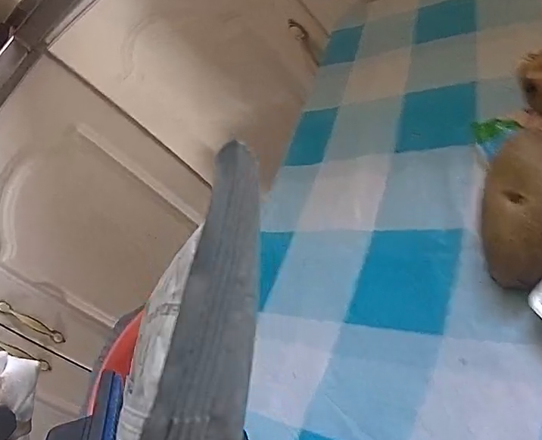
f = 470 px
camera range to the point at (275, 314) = 0.267 meters
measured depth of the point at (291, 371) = 0.236 meters
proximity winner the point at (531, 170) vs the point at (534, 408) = the point at (534, 408)
